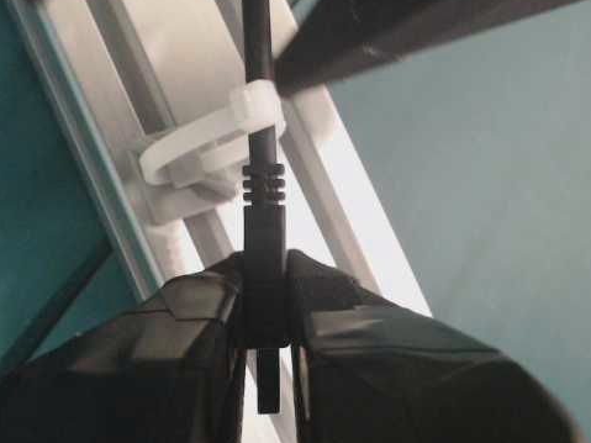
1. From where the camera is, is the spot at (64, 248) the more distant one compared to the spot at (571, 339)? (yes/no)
no
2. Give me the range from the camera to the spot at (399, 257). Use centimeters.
The spot at (399, 257) sits 19.1 cm from the camera.
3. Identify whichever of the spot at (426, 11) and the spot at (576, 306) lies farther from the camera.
Of the spot at (426, 11) and the spot at (576, 306), the one with the larger depth is the spot at (576, 306).
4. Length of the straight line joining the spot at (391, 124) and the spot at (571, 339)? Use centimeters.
The actual distance between the spot at (391, 124) and the spot at (571, 339) is close to 8.5 cm.
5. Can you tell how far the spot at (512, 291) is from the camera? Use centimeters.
The distance between the lens and the spot at (512, 291) is 23.4 cm.
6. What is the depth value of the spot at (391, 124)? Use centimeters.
Measured from the camera, the spot at (391, 124) is 23.2 cm away.
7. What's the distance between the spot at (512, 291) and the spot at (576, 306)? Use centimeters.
Straight-line distance, the spot at (512, 291) to the spot at (576, 306): 2.3 cm.
